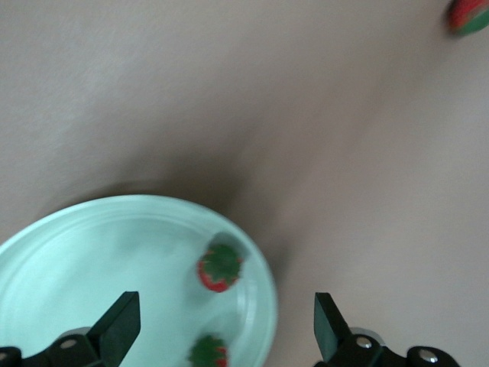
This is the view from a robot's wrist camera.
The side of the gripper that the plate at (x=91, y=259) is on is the left.
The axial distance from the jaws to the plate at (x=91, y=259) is 0.032 m.
